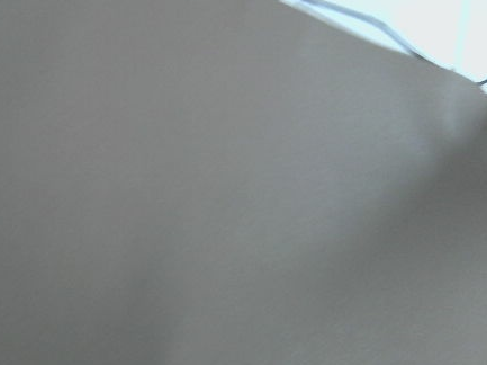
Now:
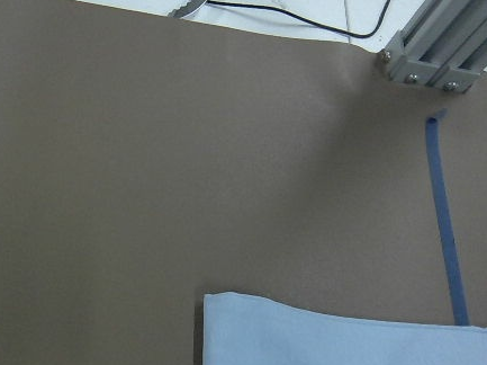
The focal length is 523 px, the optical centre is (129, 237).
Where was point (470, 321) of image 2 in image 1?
out of view
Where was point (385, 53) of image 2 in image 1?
out of view
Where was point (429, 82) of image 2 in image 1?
out of view
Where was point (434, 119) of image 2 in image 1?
out of view
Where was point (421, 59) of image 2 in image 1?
out of view
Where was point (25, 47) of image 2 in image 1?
out of view
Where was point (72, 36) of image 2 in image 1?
out of view
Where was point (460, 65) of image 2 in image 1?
out of view
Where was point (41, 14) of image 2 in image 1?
out of view
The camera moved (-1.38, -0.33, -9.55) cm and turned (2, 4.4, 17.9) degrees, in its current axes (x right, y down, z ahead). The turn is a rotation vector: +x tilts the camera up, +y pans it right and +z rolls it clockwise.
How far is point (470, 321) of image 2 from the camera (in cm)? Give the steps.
In image 1: out of view, so can't triangulate
Estimated depth ≈ 33.3 cm
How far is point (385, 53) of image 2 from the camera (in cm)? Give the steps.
In image 1: out of view, so can't triangulate
Estimated depth ≈ 40.6 cm
